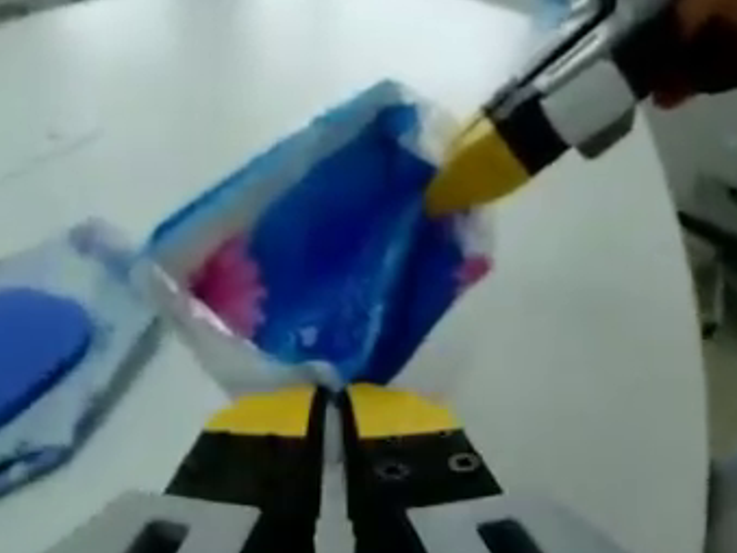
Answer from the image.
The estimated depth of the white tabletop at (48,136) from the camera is 35.1 centimeters.
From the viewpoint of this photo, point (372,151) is 17.3 centimeters away.
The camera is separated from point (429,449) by 8.9 centimeters.
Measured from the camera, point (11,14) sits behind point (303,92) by 92.8 centimeters.
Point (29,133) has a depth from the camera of 34.7 centimeters.
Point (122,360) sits 20.7 centimeters from the camera.
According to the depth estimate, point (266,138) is 41.6 centimeters from the camera.
